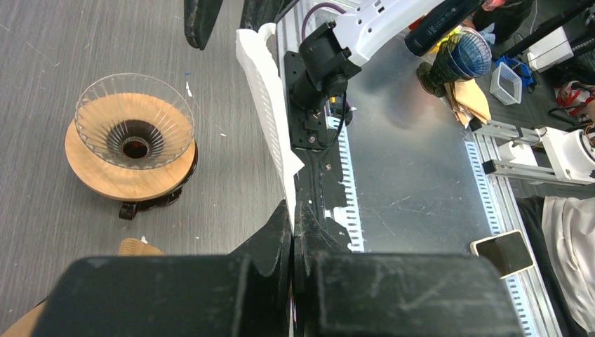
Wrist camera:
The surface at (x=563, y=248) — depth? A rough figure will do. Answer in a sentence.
The surface at (x=563, y=248) has a depth from the camera of 32 in.
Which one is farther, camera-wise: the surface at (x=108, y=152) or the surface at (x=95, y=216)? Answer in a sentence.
Of the two, the surface at (x=108, y=152) and the surface at (x=95, y=216), the farther is the surface at (x=95, y=216).
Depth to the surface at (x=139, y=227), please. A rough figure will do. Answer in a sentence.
The surface at (x=139, y=227) appears at a camera distance of 15 in.
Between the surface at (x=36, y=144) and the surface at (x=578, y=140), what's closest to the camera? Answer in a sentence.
In this photo, of the surface at (x=36, y=144) and the surface at (x=578, y=140), the one closer to the camera is the surface at (x=36, y=144).
